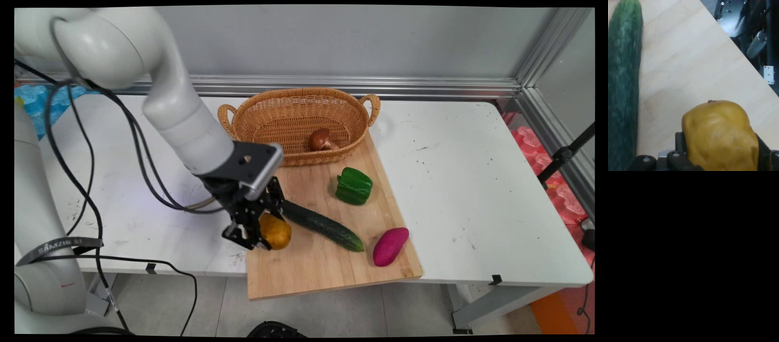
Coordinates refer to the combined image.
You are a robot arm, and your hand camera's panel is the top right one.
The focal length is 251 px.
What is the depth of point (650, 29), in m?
0.29
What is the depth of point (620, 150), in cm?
23.4
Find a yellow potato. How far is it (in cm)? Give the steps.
Pixel: (720, 142)
Edges: (686, 142), (758, 142)
Apparent size = 758 - 686 = 72 px
True size ≈ 4.4 cm
Distance from the camera = focal length * true size / apparent size = 251 * 4.4 / 72 = 15.3 cm
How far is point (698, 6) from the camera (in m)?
0.29
